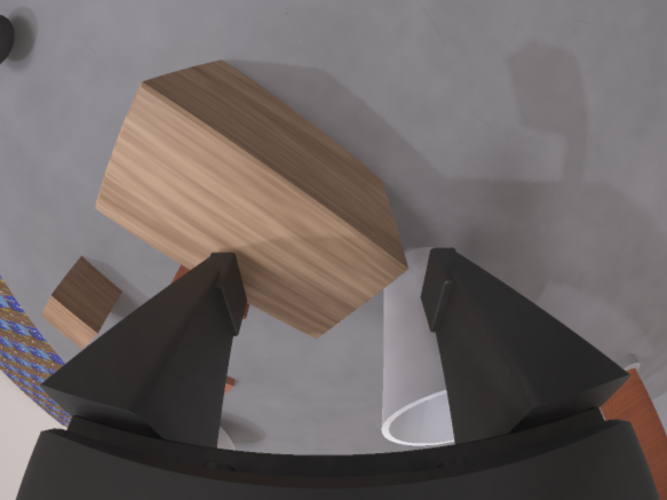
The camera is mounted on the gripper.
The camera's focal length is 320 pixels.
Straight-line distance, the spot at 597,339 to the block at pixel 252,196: 37 centimeters.
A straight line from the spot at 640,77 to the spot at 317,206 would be 20 centimeters long.
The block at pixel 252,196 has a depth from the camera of 8 centimeters.
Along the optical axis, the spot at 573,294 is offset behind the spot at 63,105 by 9 centimeters.
